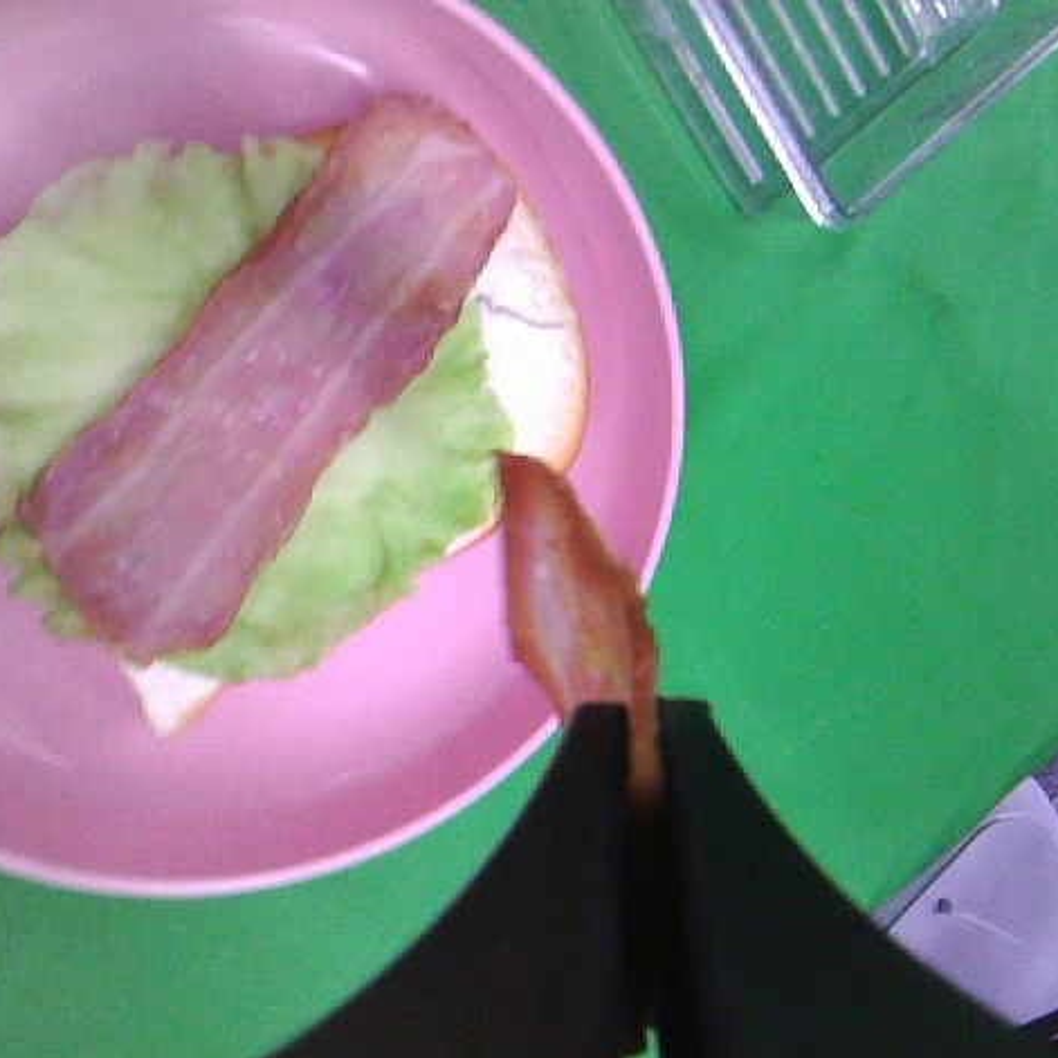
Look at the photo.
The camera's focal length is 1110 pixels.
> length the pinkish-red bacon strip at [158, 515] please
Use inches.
5.3 in.
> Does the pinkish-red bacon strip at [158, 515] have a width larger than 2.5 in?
No.
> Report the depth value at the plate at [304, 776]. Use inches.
10.7 in.
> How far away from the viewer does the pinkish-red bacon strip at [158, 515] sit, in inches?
9.2 in.
